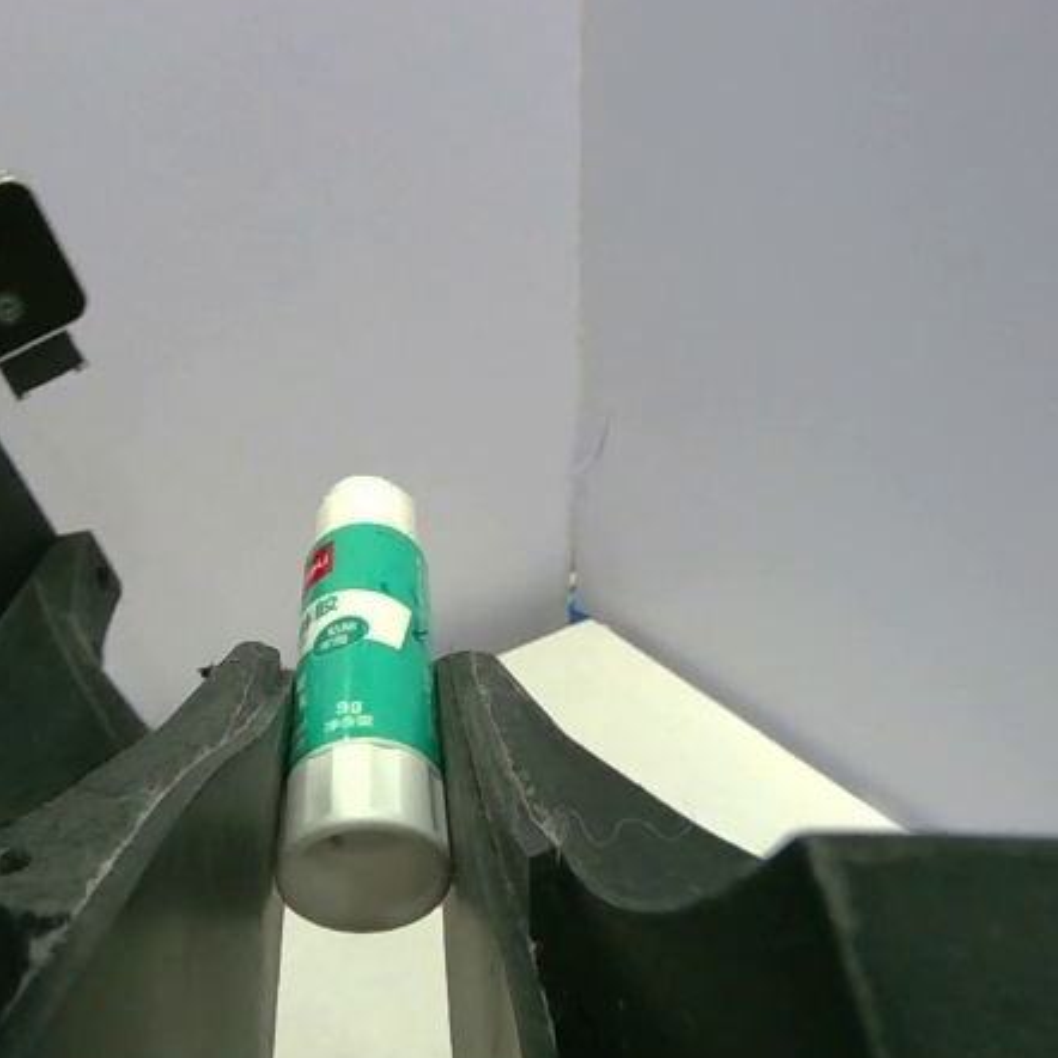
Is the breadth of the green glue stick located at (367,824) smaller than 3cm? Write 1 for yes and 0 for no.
1
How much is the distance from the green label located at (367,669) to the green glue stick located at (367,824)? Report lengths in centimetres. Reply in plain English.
About 2.4cm apart.
